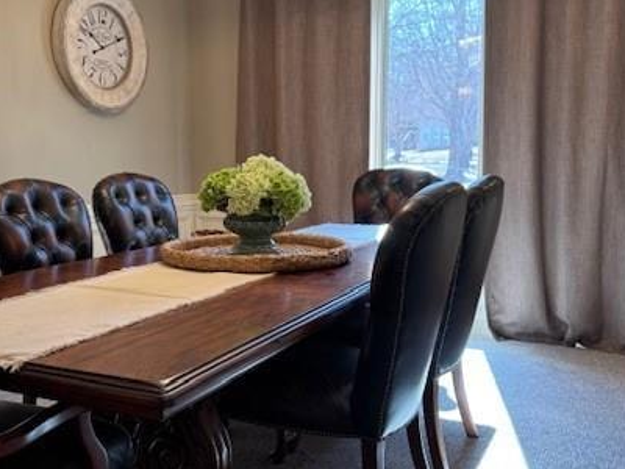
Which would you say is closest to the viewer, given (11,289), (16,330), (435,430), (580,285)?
(16,330)

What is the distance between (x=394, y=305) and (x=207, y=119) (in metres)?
3.38

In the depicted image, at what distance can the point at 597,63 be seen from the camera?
365cm

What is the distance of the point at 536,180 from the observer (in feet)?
12.6

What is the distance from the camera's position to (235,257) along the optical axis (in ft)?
7.41

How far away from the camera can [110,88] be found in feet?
13.3

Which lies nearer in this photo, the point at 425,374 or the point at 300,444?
the point at 425,374

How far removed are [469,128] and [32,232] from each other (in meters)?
2.60

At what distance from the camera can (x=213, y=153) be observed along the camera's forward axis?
479cm

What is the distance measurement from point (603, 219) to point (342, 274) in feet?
6.67

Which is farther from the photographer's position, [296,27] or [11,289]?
[296,27]

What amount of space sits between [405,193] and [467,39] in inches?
46.8

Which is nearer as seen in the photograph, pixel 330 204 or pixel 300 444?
pixel 300 444

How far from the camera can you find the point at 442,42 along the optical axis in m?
4.17

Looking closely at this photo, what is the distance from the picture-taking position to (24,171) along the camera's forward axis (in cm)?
357

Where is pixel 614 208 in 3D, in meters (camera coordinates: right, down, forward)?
(1.50, -0.13, 3.70)

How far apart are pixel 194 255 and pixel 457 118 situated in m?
2.35

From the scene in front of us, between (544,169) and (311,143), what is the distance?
1322 mm

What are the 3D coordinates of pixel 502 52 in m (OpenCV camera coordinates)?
(0.99, -0.96, 3.83)

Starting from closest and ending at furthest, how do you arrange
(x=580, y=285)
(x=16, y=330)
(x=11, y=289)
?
(x=16, y=330)
(x=11, y=289)
(x=580, y=285)

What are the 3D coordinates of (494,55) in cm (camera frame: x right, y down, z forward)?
(96, -95, 385)

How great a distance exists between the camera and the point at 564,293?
12.6ft

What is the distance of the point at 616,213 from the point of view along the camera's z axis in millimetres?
3695
